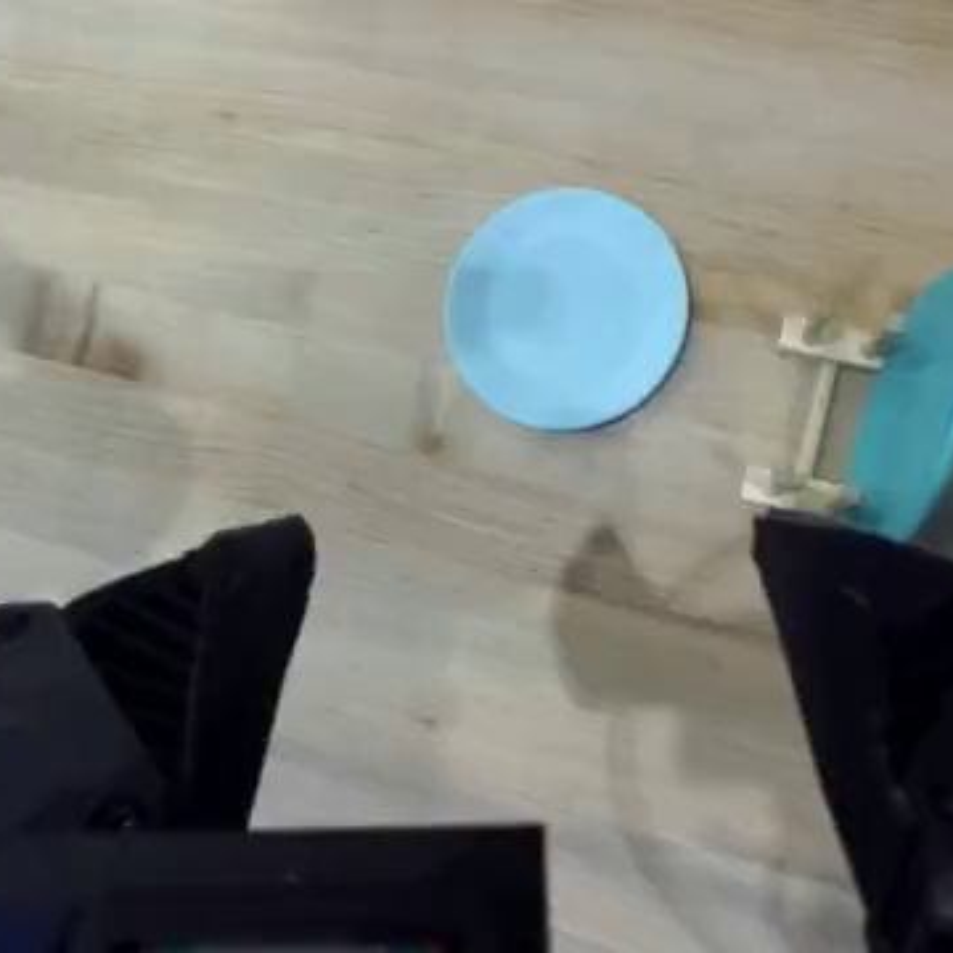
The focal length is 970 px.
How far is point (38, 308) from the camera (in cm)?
51.6
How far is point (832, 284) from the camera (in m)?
0.435
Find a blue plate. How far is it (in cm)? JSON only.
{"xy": [565, 289], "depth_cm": 45.3}
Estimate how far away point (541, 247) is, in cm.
45.7
